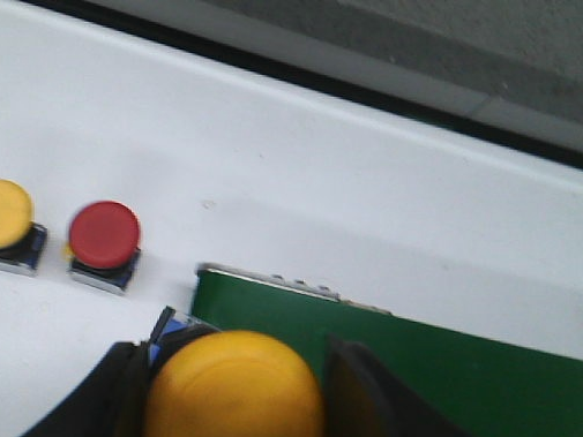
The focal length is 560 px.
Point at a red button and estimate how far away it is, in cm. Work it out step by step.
Position in the image: (105, 230)
Edge pixels: (69, 234), (139, 234)
Apparent size = 139 − 69 = 70 px
Physical size ≈ 3.5 cm
Distance = focal length × physical size / apparent size = 560 × 3.5 / 70 = 28.0 cm
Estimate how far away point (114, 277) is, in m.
0.33
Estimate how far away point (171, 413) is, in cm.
10.9
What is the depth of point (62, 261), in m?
0.36
